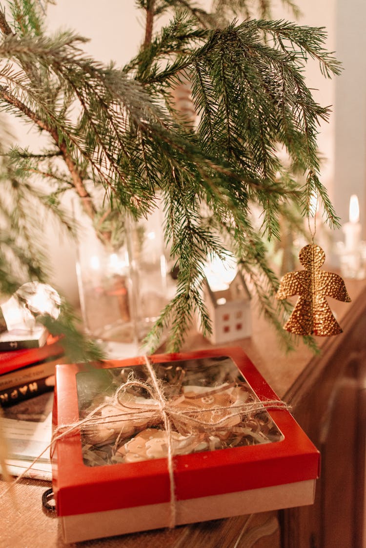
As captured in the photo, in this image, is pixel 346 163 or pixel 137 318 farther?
pixel 346 163

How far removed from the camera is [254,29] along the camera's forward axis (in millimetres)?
496

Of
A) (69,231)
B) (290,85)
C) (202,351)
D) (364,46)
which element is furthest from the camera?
(364,46)

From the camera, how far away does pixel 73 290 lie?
116cm

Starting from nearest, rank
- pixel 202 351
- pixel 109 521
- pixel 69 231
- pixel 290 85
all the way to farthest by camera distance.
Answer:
1. pixel 109 521
2. pixel 290 85
3. pixel 202 351
4. pixel 69 231

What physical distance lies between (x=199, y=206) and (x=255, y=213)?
35.2 inches

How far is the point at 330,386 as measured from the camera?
823 millimetres

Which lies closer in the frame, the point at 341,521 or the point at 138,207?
the point at 138,207

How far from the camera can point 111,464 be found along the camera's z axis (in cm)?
42

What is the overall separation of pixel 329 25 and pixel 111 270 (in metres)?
0.91

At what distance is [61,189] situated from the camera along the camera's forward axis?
732mm

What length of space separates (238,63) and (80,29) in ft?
2.23

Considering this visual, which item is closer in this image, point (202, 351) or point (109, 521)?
point (109, 521)

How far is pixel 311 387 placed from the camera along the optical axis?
2.27 feet

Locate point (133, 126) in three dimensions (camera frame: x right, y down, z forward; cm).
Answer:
(-5, -15, 46)

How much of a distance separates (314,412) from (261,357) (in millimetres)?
120

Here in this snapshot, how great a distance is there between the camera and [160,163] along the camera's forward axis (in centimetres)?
48

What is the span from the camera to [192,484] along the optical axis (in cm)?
40

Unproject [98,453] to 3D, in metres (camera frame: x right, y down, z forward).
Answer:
(-0.08, 0.17, 0.44)

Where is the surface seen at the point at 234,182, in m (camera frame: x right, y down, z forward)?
(0.05, -0.10, 0.48)

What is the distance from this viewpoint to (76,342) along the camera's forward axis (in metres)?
0.43

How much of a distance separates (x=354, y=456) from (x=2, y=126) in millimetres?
830

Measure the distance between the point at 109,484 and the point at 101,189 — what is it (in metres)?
0.56
